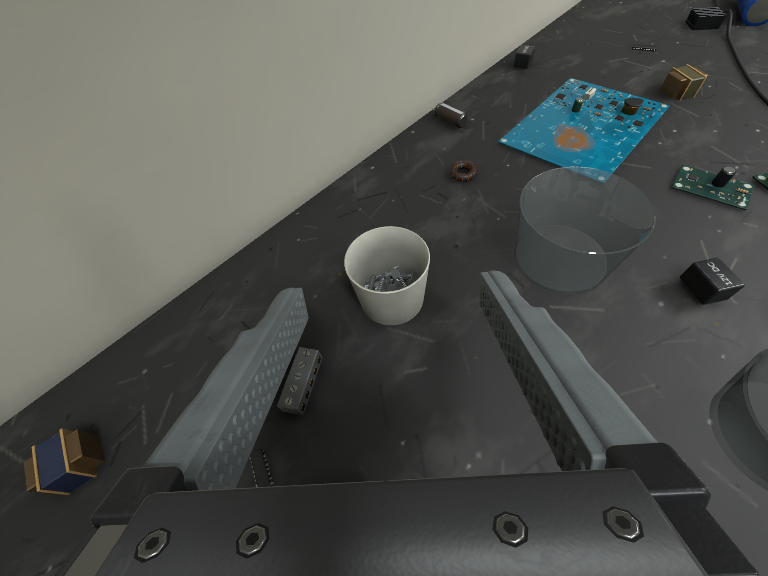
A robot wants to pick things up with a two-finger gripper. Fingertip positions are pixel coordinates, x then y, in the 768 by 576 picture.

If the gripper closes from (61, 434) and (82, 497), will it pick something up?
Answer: Yes

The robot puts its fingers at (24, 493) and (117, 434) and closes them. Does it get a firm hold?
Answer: Yes

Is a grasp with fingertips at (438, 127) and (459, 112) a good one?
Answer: Yes

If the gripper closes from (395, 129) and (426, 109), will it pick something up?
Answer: No

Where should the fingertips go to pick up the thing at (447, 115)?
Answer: [[434, 130], [462, 109]]

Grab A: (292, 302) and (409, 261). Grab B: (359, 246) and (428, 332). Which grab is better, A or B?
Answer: B

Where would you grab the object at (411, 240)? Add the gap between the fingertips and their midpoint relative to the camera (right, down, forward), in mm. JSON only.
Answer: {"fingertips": [[335, 293], [445, 278]], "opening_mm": 74, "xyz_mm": [4, -1, 242]}

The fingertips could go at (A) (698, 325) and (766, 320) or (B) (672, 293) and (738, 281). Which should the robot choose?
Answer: B

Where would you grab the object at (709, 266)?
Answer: [[657, 255], [762, 317]]

